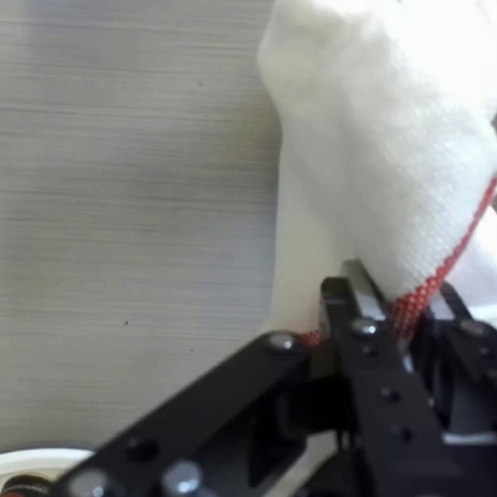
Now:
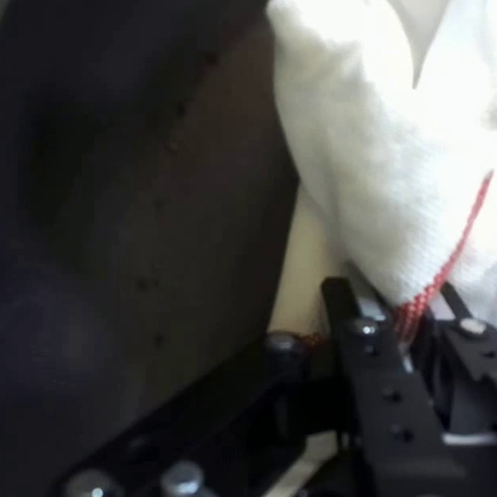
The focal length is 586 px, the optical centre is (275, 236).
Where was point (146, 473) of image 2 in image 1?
on the gripper
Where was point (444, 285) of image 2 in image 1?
moved
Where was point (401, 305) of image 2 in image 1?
moved
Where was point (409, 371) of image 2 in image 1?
on the gripper
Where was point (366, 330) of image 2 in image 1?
on the gripper
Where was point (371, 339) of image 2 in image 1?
on the gripper
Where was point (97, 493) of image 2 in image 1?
on the gripper
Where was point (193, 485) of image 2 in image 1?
on the gripper
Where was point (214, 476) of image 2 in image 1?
on the gripper
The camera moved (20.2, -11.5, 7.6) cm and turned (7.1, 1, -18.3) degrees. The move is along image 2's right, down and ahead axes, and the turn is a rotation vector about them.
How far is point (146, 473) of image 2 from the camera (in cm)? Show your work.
Match in image 1: it moves with the camera, so can't triangulate
Depth by eye ≈ 8.4 cm
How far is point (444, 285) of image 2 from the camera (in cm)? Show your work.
Match in image 1: it moved, so can't triangulate
Depth by eye ≈ 14.9 cm
